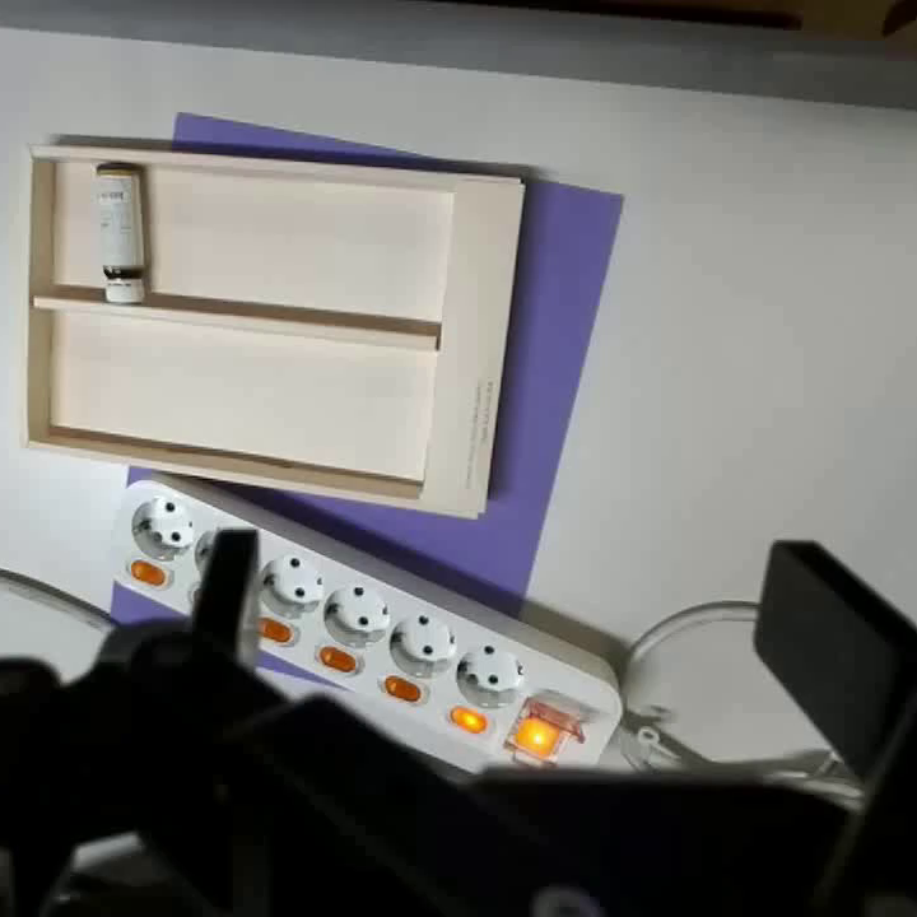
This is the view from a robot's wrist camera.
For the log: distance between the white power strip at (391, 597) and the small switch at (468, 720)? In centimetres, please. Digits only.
8.6
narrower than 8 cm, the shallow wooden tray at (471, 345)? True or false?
False.
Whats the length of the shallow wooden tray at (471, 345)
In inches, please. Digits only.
11.3
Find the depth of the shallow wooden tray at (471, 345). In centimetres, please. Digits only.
52.3
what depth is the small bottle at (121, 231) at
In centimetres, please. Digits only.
53.7
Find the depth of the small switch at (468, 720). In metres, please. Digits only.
0.545
